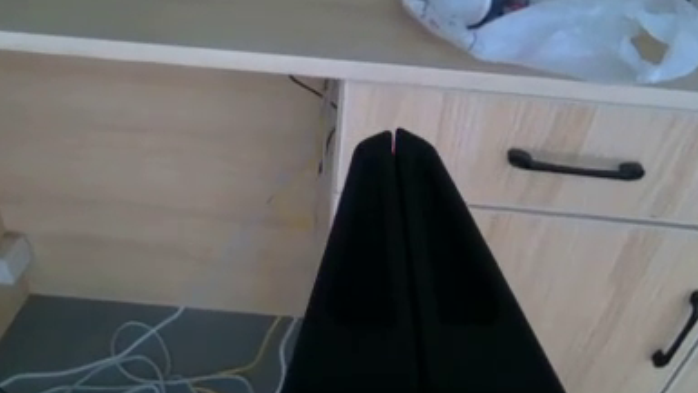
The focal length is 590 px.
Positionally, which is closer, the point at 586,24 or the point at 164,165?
the point at 586,24

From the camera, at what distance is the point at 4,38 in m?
0.526

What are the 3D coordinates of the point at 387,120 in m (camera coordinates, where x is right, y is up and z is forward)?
(0.039, 0.069, 0.554)

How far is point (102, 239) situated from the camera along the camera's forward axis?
1357 mm

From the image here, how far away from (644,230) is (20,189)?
3.898 feet

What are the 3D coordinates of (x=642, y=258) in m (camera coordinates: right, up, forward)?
(0.320, -0.068, 0.642)

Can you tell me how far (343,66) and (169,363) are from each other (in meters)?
1.054

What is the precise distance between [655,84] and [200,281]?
1.144 metres

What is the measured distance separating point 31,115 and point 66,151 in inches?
3.72

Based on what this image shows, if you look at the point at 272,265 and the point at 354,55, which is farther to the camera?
the point at 272,265

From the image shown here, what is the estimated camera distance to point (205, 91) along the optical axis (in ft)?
3.603

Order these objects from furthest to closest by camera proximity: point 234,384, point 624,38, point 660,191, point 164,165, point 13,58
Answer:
point 234,384 > point 164,165 > point 13,58 > point 660,191 > point 624,38

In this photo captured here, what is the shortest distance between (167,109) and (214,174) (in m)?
0.169

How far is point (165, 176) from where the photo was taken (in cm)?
123.2

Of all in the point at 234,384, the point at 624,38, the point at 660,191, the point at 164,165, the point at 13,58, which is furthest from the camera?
the point at 234,384

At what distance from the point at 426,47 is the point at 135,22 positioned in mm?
271

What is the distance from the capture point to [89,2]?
58.4cm

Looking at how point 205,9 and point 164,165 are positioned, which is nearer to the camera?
point 205,9

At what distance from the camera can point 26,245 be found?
4.472 feet

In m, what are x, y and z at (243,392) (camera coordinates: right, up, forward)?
(-0.220, -0.429, 1.323)

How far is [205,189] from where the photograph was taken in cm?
124.9

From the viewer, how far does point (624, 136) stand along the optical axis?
550 mm

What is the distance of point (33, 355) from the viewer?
1.364 meters
